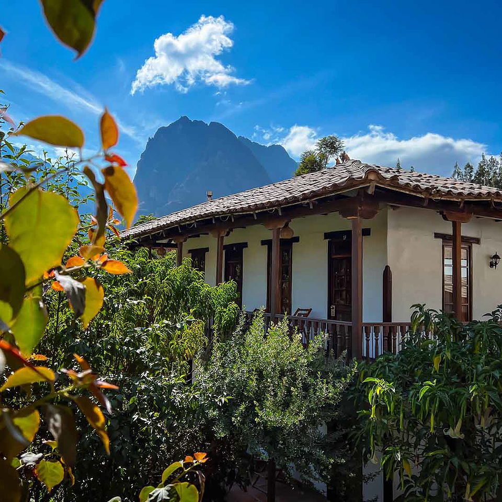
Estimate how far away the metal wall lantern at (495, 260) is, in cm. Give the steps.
Edges: (497, 252), (491, 268)
Real size ~ 36.1 cm
Size in the image = sqrt((497 - 491)**2 + (268 - 252)**2) = 17 px
Focal length ~ 430 px
Distance from the camera = focal length * real size / size in the image = 430 * 36.1 / 17 = 913.1 cm
